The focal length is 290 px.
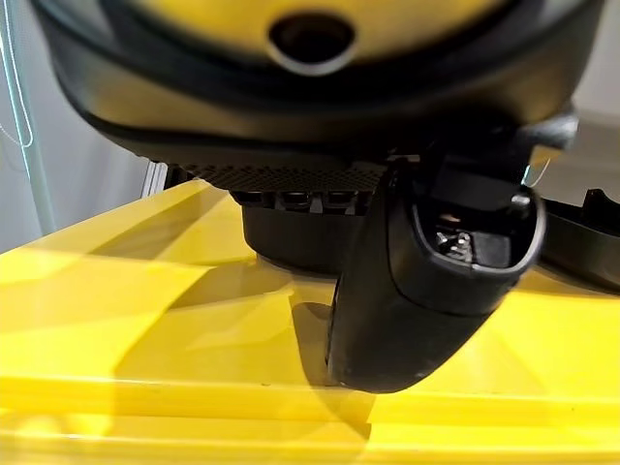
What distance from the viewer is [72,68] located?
0.047 m

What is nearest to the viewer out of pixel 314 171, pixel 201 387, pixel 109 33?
pixel 109 33

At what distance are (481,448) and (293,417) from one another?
0.061 metres

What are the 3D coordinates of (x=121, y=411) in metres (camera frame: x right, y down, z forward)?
(-0.065, 0.054, 0.095)

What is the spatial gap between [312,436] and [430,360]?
0.049 meters

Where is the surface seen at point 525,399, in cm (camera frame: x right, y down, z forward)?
(7.0, 5.4, 10.2)

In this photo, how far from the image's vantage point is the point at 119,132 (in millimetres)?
56

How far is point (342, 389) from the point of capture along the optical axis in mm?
96

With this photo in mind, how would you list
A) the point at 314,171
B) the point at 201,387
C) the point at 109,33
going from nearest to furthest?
the point at 109,33 < the point at 314,171 < the point at 201,387

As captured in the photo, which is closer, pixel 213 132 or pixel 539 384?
pixel 213 132

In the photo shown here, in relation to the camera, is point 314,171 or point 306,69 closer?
point 306,69

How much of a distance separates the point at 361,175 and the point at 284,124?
0.026m

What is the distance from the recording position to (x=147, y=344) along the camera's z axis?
0.369ft

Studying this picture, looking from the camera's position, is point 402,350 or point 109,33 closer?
point 109,33

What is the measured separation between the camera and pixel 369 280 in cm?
6.5

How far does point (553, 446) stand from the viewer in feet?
0.313

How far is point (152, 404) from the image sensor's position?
0.314 ft

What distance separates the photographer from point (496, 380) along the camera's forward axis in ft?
0.360

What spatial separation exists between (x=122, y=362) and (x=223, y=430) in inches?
1.76

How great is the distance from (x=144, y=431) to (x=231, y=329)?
0.127 ft

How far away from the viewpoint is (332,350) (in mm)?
86

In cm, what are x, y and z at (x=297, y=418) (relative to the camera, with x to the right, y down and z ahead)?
(-0.8, 5.6, 9.5)
